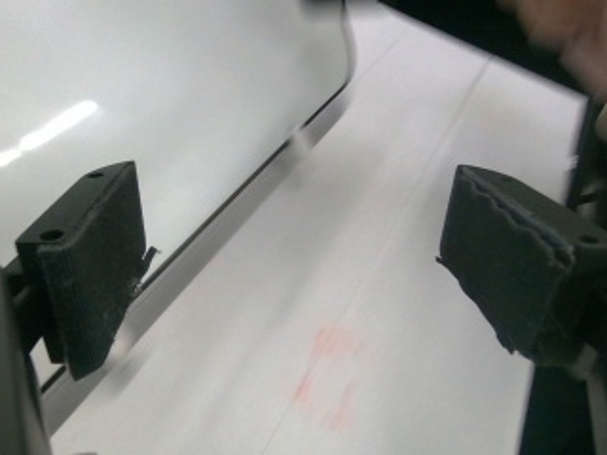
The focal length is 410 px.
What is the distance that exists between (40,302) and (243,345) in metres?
0.152

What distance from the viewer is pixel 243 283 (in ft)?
0.773

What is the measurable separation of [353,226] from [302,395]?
0.119 m

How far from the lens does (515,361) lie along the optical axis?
25.3cm

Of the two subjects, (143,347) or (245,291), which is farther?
(245,291)

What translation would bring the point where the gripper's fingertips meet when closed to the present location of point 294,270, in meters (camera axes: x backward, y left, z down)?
(-0.142, 0.001, 0.030)

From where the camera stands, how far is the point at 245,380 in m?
0.204

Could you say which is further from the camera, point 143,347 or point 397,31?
point 397,31

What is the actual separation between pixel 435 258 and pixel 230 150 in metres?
0.155

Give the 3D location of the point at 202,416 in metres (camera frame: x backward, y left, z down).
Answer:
(-0.189, 0.048, 0.089)

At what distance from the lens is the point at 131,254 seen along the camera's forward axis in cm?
9.5

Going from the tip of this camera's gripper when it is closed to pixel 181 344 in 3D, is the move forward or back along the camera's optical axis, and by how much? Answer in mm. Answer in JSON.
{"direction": "forward", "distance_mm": 98}

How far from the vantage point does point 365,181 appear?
313 mm

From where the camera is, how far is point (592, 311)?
0.079m

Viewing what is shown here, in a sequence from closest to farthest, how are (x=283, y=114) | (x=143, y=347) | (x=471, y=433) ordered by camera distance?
1. (x=143, y=347)
2. (x=471, y=433)
3. (x=283, y=114)

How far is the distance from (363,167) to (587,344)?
0.815 feet

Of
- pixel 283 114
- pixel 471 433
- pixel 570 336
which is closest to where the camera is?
pixel 570 336

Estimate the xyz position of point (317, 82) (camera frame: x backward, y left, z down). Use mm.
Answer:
(-300, -10, -105)

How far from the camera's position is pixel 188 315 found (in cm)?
21.5

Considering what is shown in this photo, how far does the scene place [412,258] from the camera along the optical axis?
280mm

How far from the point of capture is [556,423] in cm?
23.3

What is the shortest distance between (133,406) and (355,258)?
6.02 inches

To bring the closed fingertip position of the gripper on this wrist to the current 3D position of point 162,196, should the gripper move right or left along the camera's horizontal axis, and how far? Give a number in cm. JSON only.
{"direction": "left", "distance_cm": 6.5}

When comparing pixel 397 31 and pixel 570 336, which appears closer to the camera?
pixel 570 336

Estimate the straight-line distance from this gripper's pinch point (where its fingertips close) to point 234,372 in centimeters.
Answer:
12.8

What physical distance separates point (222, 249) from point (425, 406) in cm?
14.1

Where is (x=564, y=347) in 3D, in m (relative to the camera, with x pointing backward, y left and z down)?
(-0.082, -0.049, 0.023)
